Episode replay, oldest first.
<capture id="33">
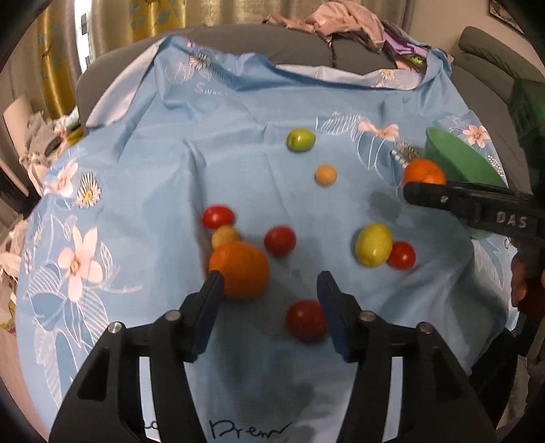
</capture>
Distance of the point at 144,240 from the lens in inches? Looks like 7.0 in.
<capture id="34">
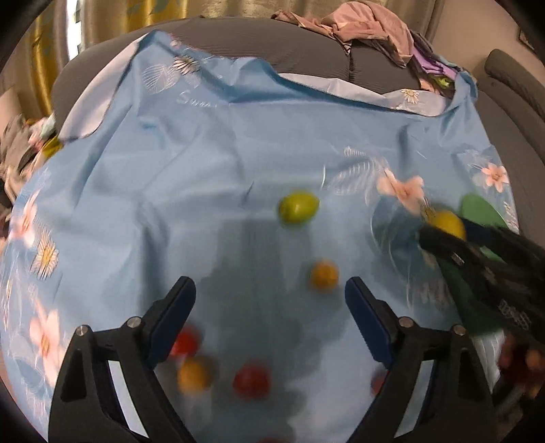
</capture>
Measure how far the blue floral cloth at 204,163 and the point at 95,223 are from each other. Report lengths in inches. I get 5.5 in.
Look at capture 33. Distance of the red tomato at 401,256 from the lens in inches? Depth: 6.5 in.
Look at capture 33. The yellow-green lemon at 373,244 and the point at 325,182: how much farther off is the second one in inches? Roughly 2.9 in.
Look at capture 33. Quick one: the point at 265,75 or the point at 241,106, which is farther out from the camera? It's the point at 265,75.
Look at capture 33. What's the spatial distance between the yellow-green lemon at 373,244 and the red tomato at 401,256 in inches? My estimate is 1.4 in.
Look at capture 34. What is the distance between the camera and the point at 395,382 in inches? Maybe 1.6 in.
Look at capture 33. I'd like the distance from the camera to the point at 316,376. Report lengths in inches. 4.4 in from the camera.
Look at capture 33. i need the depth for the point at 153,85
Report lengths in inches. It's roughly 13.8 in from the lens.
